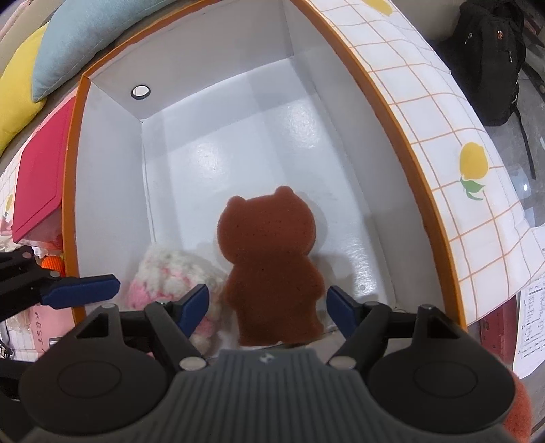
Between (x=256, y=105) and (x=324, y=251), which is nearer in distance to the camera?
(x=324, y=251)

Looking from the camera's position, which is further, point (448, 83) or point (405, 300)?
point (448, 83)

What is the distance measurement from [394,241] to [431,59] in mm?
276

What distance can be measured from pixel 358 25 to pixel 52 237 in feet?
1.473

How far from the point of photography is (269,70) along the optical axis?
0.821 feet

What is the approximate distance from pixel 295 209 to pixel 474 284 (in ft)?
0.604

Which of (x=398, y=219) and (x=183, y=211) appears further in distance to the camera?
(x=183, y=211)

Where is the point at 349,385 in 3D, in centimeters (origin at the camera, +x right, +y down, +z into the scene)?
(1.8, 3.4, 4.6)

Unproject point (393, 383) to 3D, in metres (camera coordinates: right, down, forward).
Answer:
(0.029, 0.035, 0.046)

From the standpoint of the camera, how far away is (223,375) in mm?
50

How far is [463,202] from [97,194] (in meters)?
0.325

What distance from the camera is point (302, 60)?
216 mm

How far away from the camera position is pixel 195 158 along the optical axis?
25.4 centimetres

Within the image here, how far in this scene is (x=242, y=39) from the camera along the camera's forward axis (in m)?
0.207

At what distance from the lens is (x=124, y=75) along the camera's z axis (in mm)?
196

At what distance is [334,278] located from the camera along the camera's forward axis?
0.206 meters

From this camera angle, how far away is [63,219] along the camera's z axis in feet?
0.450

